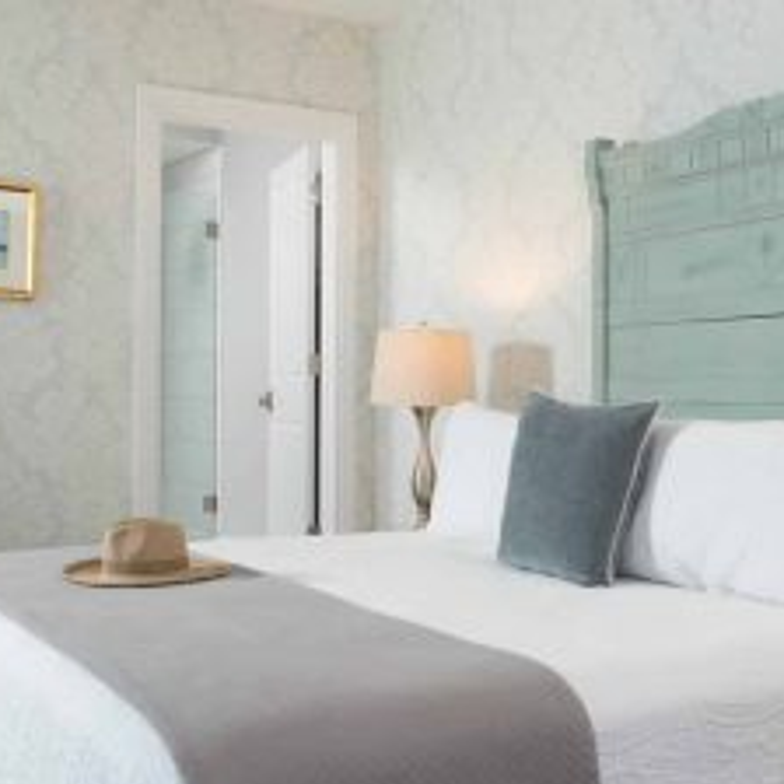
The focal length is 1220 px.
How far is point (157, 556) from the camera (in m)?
2.551
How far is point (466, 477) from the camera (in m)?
3.275
